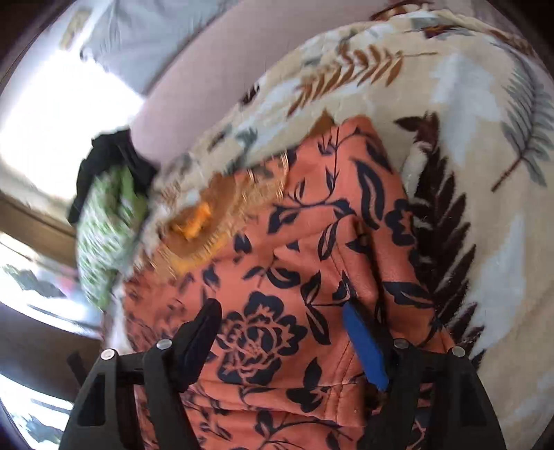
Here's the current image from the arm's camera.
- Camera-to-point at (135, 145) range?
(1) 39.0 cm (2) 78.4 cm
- 1
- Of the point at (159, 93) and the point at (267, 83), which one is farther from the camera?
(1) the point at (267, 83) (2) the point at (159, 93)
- 2
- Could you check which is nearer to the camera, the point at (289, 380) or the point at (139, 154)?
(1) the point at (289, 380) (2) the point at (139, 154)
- 1
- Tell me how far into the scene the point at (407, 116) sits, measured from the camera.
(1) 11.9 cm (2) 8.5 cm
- 1
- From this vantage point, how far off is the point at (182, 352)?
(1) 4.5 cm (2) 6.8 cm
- 2
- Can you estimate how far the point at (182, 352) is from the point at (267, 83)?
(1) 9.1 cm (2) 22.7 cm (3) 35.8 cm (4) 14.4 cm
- 3
